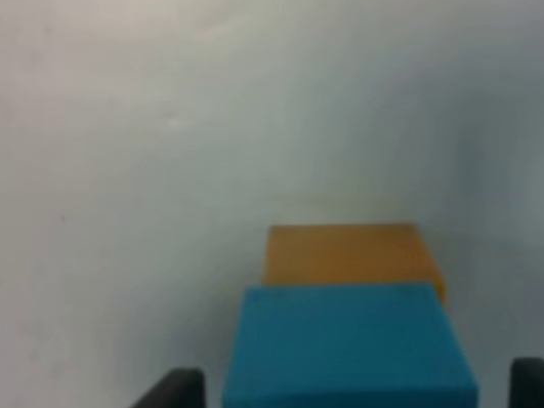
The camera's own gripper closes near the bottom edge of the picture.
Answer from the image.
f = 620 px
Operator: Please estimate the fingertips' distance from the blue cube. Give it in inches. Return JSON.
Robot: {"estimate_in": 0.7}
